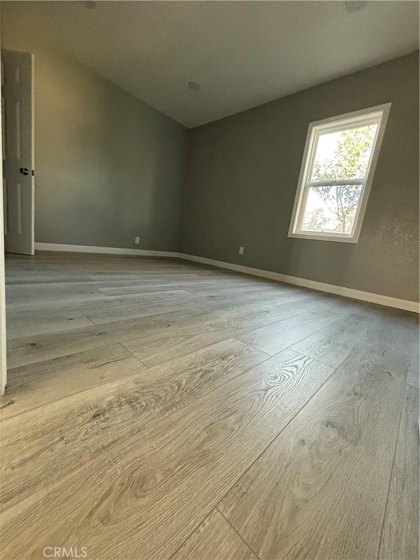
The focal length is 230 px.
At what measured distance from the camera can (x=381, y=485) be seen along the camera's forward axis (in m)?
0.52

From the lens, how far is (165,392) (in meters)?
0.72

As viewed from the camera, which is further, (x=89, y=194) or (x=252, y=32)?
(x=89, y=194)

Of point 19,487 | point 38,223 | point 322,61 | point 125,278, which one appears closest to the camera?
point 19,487

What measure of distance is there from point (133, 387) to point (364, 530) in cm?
62

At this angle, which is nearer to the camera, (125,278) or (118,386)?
(118,386)

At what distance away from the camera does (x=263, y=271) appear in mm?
3553

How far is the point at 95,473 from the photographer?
0.46m

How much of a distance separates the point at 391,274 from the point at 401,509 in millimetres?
2633

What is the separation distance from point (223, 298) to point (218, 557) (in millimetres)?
1612

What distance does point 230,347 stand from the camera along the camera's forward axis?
107cm

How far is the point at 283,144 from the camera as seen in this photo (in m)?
3.28

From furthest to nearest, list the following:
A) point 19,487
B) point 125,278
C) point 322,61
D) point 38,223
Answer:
point 38,223
point 322,61
point 125,278
point 19,487

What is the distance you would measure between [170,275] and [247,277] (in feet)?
3.90

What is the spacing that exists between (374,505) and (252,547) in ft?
0.94

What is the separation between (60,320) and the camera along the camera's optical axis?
3.64 feet

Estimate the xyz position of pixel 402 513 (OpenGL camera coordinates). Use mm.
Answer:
(395, -478, -471)

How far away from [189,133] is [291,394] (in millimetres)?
5005

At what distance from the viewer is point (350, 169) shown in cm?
278

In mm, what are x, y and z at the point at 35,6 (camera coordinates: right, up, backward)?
(-1770, 2763, -2322)

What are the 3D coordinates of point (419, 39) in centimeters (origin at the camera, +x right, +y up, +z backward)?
(198, 227, -217)

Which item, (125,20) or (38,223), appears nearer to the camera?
(125,20)

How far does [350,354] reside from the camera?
1.17 metres
